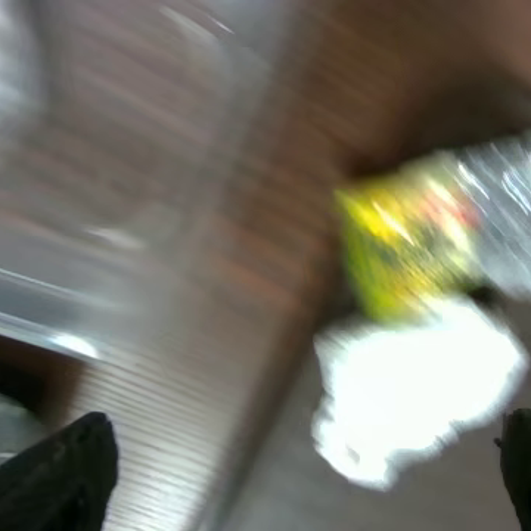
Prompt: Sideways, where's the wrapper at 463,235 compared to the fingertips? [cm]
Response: right 7.0

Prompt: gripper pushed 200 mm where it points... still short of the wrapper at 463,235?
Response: no

